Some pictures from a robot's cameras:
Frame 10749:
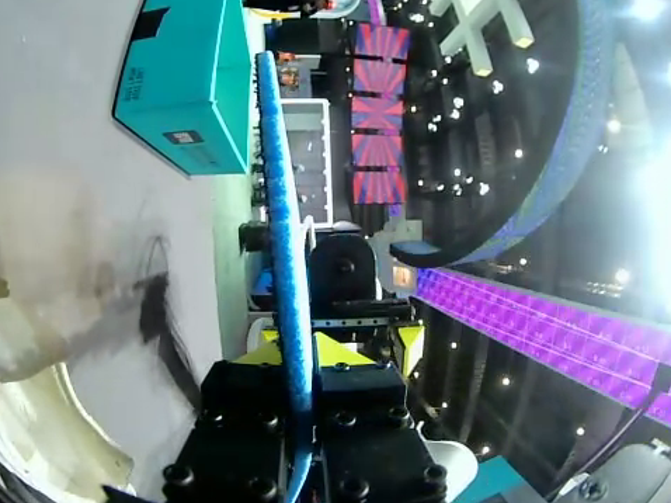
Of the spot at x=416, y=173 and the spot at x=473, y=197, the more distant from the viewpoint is the spot at x=416, y=173.
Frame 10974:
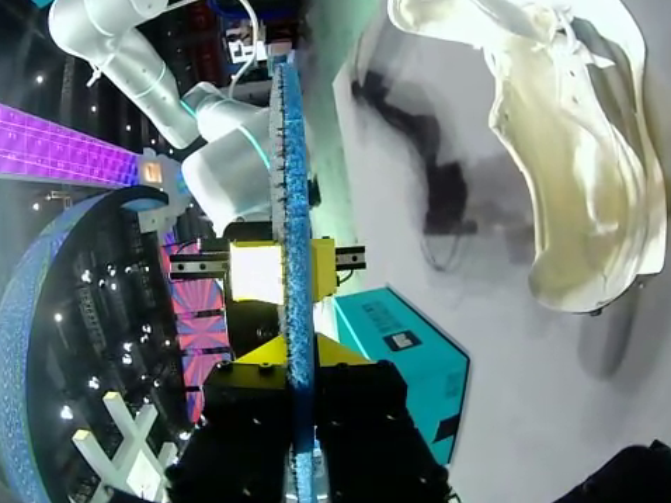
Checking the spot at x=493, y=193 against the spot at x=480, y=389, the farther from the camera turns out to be the spot at x=480, y=389.
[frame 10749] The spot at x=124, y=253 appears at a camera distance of 334 millimetres.
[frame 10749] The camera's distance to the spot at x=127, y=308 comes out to 333 millimetres.
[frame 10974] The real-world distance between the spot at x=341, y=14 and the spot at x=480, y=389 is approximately 3264 millimetres.
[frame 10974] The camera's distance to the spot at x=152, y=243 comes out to 5857 millimetres.
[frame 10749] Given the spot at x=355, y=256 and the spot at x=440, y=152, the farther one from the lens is the spot at x=440, y=152.
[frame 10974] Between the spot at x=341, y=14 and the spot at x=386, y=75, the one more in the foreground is the spot at x=386, y=75.
